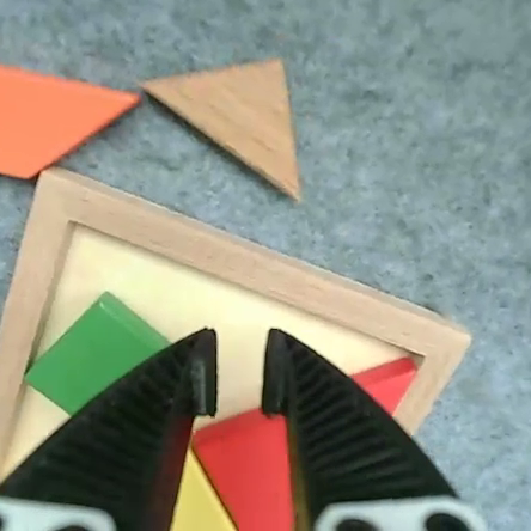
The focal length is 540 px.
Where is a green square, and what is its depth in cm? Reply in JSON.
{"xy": [97, 353], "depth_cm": 14.7}
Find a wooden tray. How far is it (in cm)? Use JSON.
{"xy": [251, 266], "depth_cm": 14.3}
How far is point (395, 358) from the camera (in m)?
0.157
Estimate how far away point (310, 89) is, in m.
0.135
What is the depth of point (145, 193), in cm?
14.4
